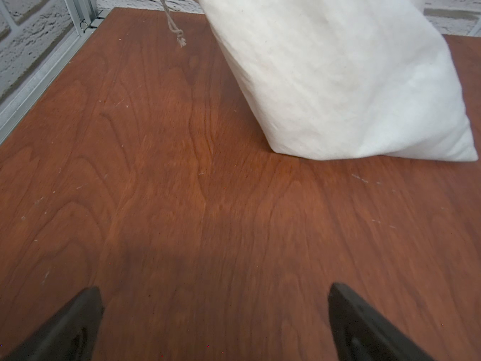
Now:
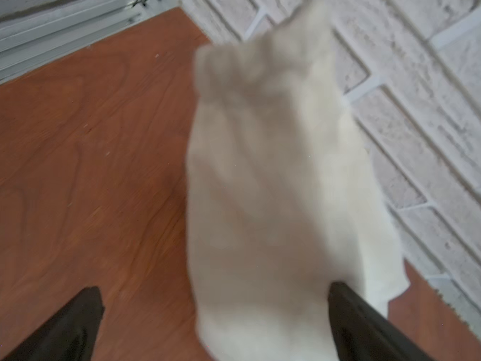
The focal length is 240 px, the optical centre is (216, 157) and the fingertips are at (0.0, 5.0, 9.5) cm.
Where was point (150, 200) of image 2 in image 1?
[179, 113]
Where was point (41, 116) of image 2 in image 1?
[66, 113]
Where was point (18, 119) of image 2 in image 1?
[51, 123]
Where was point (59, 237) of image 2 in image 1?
[129, 166]
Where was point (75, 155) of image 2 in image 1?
[105, 119]
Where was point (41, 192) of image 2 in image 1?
[97, 150]
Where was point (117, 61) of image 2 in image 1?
[94, 58]
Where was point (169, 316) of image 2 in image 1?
[251, 166]
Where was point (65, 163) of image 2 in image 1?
[101, 127]
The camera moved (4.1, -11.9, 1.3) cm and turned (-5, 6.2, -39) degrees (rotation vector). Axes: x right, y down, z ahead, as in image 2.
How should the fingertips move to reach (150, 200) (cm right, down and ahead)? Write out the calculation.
Match in image 1: (179, 113)
Lens distortion: small
Corrected for the turn = (179, 113) rotated by (5, -6.2, 39) degrees = (197, 69)
Disparity in y = 69 - 200 = -131 px
Pixels from centre = 69 - 157 = -88 px
Depth = (focal length · move down - pixels from centre · move ahead) / disparity = (240 · (-11.9) - (-88) · 1.3) / (-131) = (-2856 - (-114.4)) / (-131) = -2741.6 / (-131) = 20.9 cm
Right of the camera ≈ -5.7 cm
Down from the camera ≈ 3.5 cm
Offset = (right, down, depth) - fingertips = (-5.7, 3.5, 20.9) - (0.0, 5.0, 9.5) = (-5.7, -1.5, 11.4) cm
Between the fingers? no
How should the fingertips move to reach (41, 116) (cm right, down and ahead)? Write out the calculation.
Match in image 1: (66, 113)
Lens distortion: small
Corrected for the turn = (66, 113) rotated by (5, -6.2, 39) degrees = (100, -15)
Disparity in y = -15 - 116 = -131 px
Pixels from centre = -15 - 157 = -172 px
Depth = (focal length · move down - pixels from centre · move ahead) / disparity = (240 · (-11.9) - (-172) · 1.3) / (-131) = (-2856 - (-223.6)) / (-131) = -2632.4 / (-131) = 20.1 cm
Right of the camera ≈ -14.6 cm
Down from the camera ≈ -3.3 cm
Offset = (right, down, depth) - fingertips = (-14.6, -3.3, 20.1) - (0.0, 5.0, 9.5) = (-14.6, -8.3, 10.6) cm
Between the fingers? no
